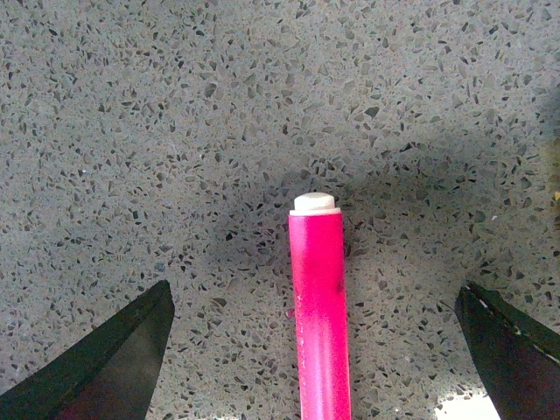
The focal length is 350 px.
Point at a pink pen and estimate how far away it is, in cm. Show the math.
Pixel: (316, 220)
Opposite edges: (296, 307), (346, 305)
Apparent size = sqrt((346 - 296)^2 + (307 - 305)^2) = 50 px
Real size: about 1.4 cm
Depth = focal length * real size / apparent size = 350 * 1.4 / 50 = 9.8 cm
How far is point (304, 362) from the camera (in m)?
0.10
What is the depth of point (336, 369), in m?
0.10
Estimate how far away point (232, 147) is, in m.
0.11
